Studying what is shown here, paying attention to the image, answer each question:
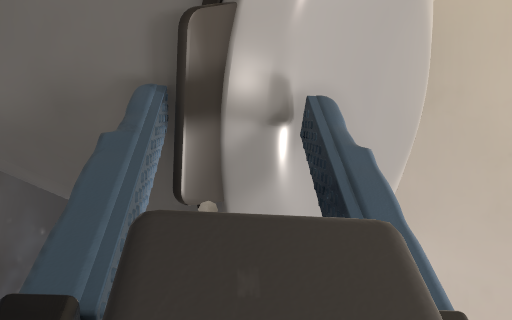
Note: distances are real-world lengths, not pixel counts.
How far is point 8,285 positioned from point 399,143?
1.493 feet

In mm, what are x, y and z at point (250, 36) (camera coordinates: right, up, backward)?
(-2, 45, -165)

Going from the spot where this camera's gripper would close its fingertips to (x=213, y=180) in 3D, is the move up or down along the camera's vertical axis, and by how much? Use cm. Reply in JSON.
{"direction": "down", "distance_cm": 2.6}

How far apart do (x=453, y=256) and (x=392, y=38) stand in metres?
0.388

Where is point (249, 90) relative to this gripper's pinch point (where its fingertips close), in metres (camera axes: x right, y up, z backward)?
(0.005, 0.008, -0.001)

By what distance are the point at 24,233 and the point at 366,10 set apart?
45.7 cm

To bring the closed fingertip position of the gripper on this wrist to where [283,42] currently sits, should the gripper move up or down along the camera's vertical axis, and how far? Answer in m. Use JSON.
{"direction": "up", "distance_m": 0.026}

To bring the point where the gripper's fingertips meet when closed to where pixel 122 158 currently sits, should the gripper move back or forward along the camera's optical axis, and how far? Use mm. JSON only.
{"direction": "back", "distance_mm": 52}

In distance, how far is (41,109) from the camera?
24.3 centimetres

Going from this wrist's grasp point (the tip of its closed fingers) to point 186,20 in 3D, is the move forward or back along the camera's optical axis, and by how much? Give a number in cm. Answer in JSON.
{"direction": "back", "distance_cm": 2.2}

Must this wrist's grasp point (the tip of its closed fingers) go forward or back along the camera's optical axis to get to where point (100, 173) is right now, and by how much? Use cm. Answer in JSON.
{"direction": "back", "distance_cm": 5.8}

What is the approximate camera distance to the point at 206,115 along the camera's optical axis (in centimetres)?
16.2

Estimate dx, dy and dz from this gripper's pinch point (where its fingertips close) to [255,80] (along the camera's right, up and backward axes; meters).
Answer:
(0.007, 0.011, -0.001)

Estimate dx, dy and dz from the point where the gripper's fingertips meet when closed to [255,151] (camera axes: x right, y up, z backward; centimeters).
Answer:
(0.7, -1.5, -0.9)

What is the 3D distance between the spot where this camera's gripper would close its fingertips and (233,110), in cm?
0.2

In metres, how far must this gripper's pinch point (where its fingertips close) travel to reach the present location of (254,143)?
0.016

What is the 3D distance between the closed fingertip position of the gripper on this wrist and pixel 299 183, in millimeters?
46

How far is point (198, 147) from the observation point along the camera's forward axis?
0.162m

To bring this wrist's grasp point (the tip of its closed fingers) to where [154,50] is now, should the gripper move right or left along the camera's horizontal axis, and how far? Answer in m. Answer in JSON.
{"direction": "left", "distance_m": 0.035}

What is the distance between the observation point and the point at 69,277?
0.265ft
